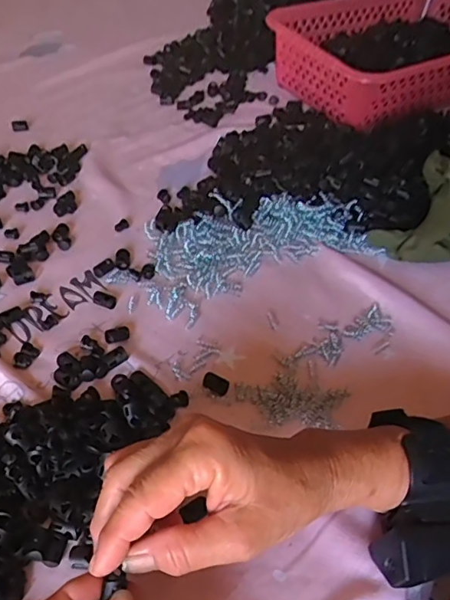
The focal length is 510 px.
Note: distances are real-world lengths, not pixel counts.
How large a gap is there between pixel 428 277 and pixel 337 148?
0.629 feet

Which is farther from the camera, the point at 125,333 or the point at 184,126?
the point at 184,126

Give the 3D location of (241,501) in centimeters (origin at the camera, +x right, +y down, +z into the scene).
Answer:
(0.8, 10.2, 24.3)

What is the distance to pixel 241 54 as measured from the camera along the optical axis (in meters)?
0.854

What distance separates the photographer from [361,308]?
477 millimetres

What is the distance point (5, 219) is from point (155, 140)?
0.221 metres

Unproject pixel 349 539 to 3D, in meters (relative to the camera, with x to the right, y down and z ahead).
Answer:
(0.080, 0.154, 0.310)

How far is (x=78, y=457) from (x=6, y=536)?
6.9 centimetres

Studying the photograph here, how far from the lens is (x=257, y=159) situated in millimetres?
607

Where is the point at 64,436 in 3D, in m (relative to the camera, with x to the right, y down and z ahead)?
(-0.109, 0.093, 0.323)

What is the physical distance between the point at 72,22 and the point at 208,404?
32.15 inches

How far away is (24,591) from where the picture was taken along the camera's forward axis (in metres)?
0.263

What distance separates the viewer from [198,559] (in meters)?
0.231

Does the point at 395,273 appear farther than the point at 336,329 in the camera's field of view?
Yes

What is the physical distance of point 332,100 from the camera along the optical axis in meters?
0.699

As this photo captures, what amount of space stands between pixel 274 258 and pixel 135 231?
142 mm

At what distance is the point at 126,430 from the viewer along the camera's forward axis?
0.348 metres

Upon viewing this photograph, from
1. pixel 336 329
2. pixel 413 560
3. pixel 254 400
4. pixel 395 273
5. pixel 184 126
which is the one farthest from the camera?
pixel 184 126

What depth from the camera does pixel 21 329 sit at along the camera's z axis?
42.9 centimetres

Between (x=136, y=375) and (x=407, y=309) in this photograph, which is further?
(x=407, y=309)

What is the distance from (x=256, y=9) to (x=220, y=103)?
21.4 centimetres

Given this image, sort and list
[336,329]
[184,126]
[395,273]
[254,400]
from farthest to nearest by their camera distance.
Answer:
[184,126]
[395,273]
[336,329]
[254,400]

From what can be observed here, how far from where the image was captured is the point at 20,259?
19.26 inches
